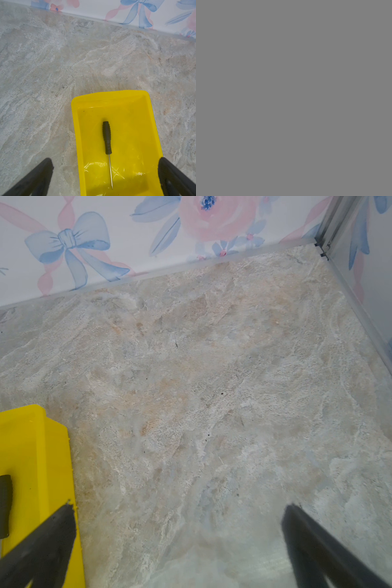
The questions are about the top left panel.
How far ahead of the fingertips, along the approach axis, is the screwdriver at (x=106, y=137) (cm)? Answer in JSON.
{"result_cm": 14.1}
